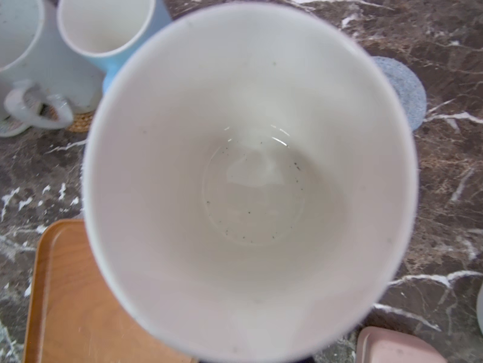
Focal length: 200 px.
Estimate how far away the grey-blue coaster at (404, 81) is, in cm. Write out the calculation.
Real span ≈ 7.8 cm
Edge pixels: (390, 58), (424, 119)
Span in pixels = sqrt((424 - 390)^2 + (119 - 58)^2) = 70 px
Depth = focal length * real span / span in pixels = 200 * 7.8 / 70 = 22.3 cm
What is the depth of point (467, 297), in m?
0.211
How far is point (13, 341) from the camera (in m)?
0.252
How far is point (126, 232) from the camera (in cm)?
6.0
